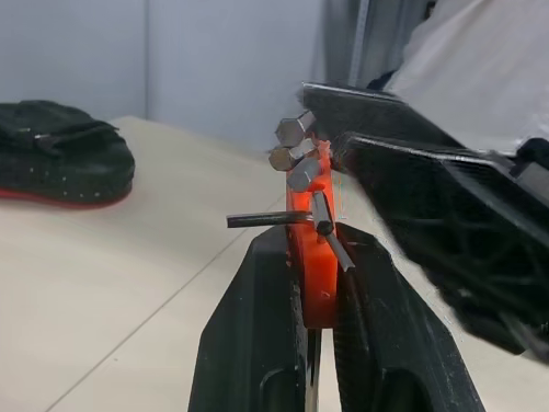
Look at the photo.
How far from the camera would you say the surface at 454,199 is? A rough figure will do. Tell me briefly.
Roughly 9 centimeters from the viewpoint.
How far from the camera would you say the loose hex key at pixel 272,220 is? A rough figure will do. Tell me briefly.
Roughly 9 centimeters from the viewpoint.
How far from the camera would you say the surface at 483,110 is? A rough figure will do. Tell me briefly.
Roughly 61 centimeters from the viewpoint.
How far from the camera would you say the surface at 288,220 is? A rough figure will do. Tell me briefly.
Roughly 9 centimeters from the viewpoint.
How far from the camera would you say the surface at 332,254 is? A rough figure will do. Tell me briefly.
Roughly 8 centimeters from the viewpoint.
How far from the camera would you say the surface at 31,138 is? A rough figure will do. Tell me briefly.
Roughly 45 centimeters from the viewpoint.
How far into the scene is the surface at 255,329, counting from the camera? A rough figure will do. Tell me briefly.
6 centimeters from the camera.
